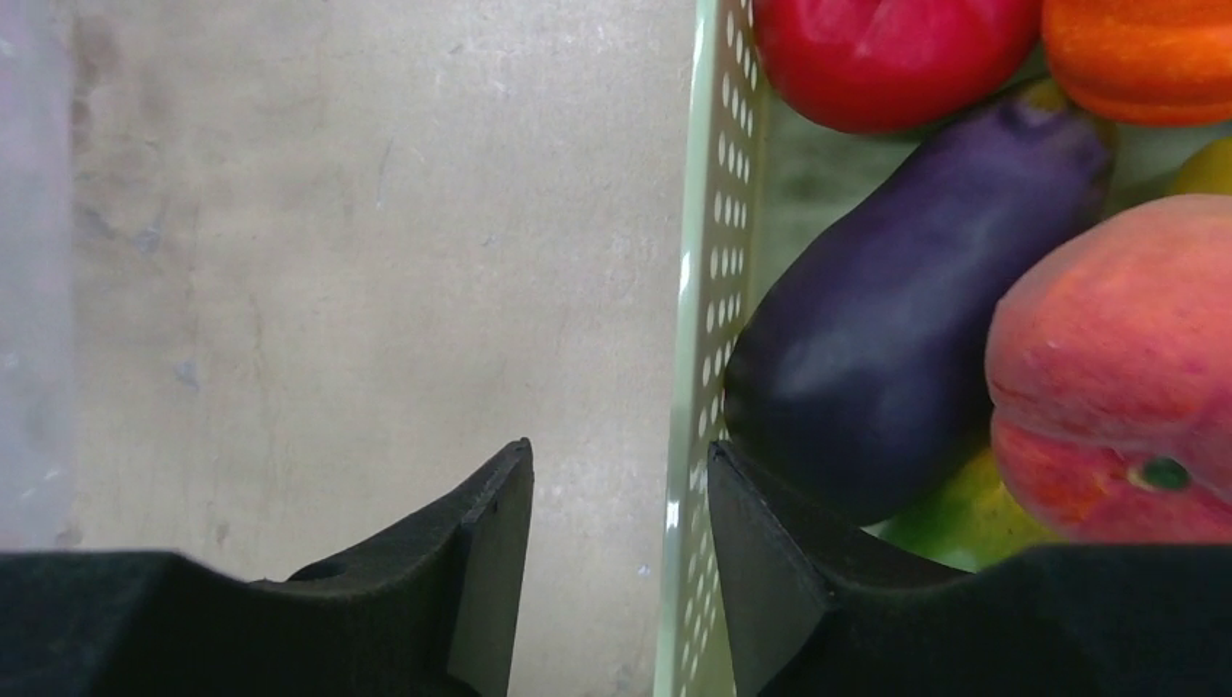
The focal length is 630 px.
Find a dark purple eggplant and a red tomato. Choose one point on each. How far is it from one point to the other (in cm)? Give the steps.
Dark purple eggplant: at (857, 405), depth ≈ 16.5 cm
Red tomato: at (879, 64), depth ≈ 15.5 cm
Difference across the image ≈ 8.5 cm
Depth difference = 16.5 - 15.5 = 1.0 cm
Distance = √(difference across the image² + depth difference²) = √(8.5² + 1.0²) = 8.6 cm
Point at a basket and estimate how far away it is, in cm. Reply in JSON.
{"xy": [789, 202], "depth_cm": 22.6}
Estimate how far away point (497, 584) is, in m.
0.101
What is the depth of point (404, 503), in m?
0.296
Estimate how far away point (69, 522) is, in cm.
36.5
